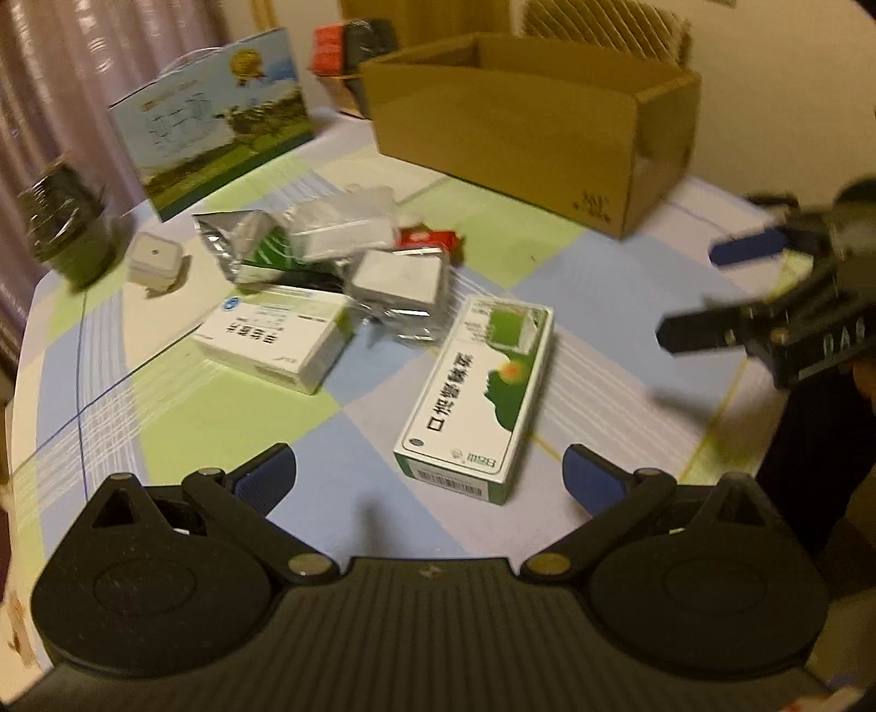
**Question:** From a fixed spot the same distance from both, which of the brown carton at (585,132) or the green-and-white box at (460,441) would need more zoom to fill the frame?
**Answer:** the green-and-white box

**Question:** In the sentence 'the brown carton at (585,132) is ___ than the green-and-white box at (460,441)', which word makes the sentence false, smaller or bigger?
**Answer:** smaller

